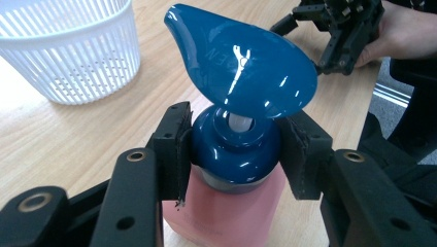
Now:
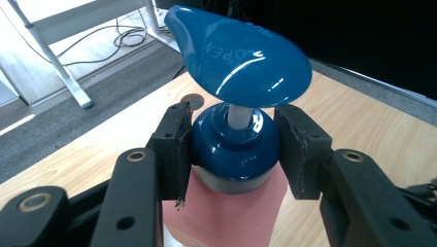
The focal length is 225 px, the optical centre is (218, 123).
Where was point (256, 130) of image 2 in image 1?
moved
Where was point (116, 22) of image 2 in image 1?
out of view
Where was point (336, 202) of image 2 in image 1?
on the gripper
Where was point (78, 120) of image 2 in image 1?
out of view
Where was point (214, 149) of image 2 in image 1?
moved
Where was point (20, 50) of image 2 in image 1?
out of view
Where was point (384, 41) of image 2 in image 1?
out of view
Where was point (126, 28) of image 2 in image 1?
out of view
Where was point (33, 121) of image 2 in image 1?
out of view
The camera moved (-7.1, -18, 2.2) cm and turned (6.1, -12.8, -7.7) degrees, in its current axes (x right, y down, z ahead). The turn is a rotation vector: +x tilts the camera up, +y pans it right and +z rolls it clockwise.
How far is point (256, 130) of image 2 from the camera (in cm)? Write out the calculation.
In image 1: it moved, so can't triangulate
Depth by eye ≈ 8.4 cm
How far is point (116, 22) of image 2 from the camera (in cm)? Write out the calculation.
In image 1: out of view, so can't triangulate
Depth by eye ≈ 201.1 cm
